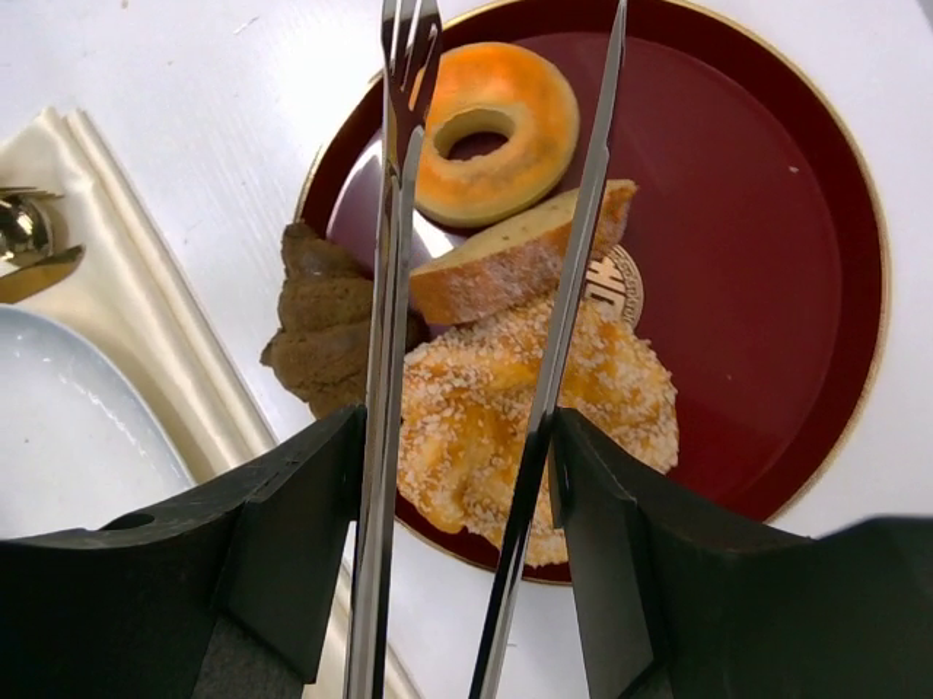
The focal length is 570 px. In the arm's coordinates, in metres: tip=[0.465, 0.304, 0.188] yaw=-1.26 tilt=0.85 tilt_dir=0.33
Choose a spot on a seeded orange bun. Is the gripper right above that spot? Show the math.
Seeded orange bun: pixel (468, 389)
Going straight down, the gripper lands at: (471, 386)
Offset right in the picture: about -0.002 m
Offset up in the picture: about -0.002 m
Picture right, in the arm's axes = (cos(yaw), sin(yaw)) = (cos(-1.26), sin(-1.26)) = (0.306, -0.952)
Picture up, in the arm's axes = (-sin(yaw), cos(yaw)) = (0.952, 0.306)
Move = offset right * picture right + offset up * picture up = -0.002 * (0.306, -0.952) + (-0.002) * (0.952, 0.306) = (-0.003, 0.001) m
New position = tip + move = (0.465, 0.304) + (-0.003, 0.001) = (0.462, 0.305) m
Length of the move = sqrt((-0.003)^2 + 0.001^2) = 0.003 m
Lined up (within 0.02 m)? 0.003 < 0.02, so yes
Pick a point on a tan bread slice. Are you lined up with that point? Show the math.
Tan bread slice: pixel (510, 262)
Going straight down, the gripper lands at: (471, 386)
Offset right in the picture: about 0.015 m
Offset up in the picture: about 0.048 m
Picture right, in the arm's axes = (cos(yaw), sin(yaw)) = (cos(-1.26), sin(-1.26)) = (0.306, -0.952)
Picture up, in the arm's axes = (-sin(yaw), cos(yaw)) = (0.952, 0.306)
Move = offset right * picture right + offset up * picture up = 0.015 * (0.306, -0.952) + 0.048 * (0.952, 0.306) = (0.050, 0.000) m
New position = tip + move = (0.465, 0.304) + (0.050, 0.000) = (0.515, 0.304) m
Length of the move = sqrt(0.050^2 + 0.000^2) = 0.050 m
Lined up (within 0.02 m)? 0.050 >= 0.02, so no
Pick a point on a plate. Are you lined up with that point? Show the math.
Plate: pixel (755, 246)
Going straight down, the gripper lands at: (471, 386)
Offset right in the picture: about 0.149 m
Offset up in the picture: about 0.069 m
Picture right, in the arm's axes = (cos(yaw), sin(yaw)) = (cos(-1.26), sin(-1.26)) = (0.306, -0.952)
Picture up, in the arm's axes = (-sin(yaw), cos(yaw)) = (0.952, 0.306)
Move = offset right * picture right + offset up * picture up = 0.149 * (0.306, -0.952) + 0.069 * (0.952, 0.306) = (0.111, -0.121) m
New position = tip + move = (0.465, 0.304) + (0.111, -0.121) = (0.576, 0.183) m
Length of the move = sqrt(0.111^2 + (-0.121)^2) = 0.164 m
Lined up (within 0.02 m)? 0.164 >= 0.02, so no
